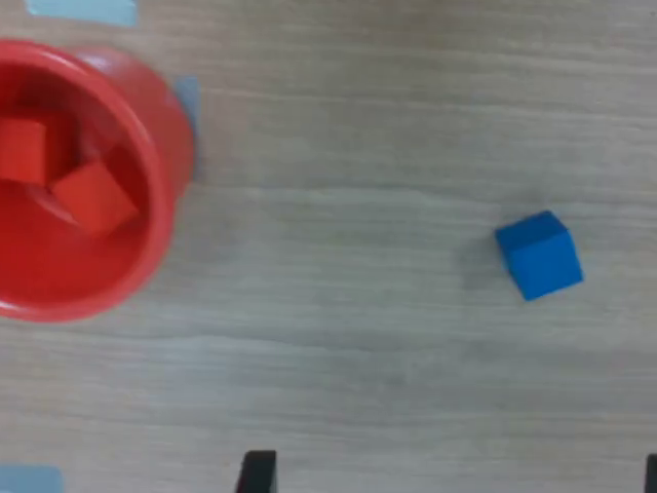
Query: Width of the small dark blue cube seen at <537, 245> please. A rough figure will do. Tell me briefly.
Result: I'd say 1 inch.
Query: How distant is the red cup seen at <63, 272> from the small dark blue cube seen at <537, 245>? A rough figure will do. Tell me briefly.
Result: Roughly 7 inches.
Query: Let me know the depth of the small dark blue cube seen at <537, 245>. A rough figure will do. Tell me briefly.
Result: Its depth is about 10 inches.
